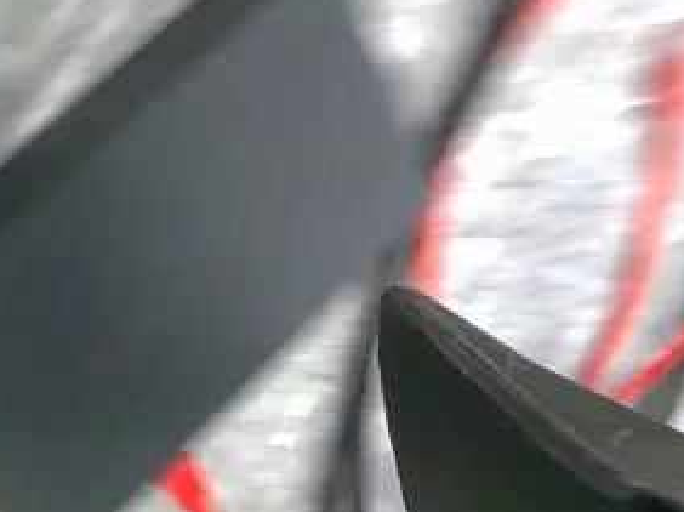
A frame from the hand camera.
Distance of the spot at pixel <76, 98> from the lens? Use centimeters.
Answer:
23.1 centimeters
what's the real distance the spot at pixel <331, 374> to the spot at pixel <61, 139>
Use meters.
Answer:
0.156 meters
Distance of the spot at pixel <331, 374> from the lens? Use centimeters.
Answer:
34.6 centimeters
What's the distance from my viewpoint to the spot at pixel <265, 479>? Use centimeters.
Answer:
34.5 centimeters
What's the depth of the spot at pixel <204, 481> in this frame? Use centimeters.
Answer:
30.2 centimeters
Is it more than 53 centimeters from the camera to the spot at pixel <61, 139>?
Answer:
No
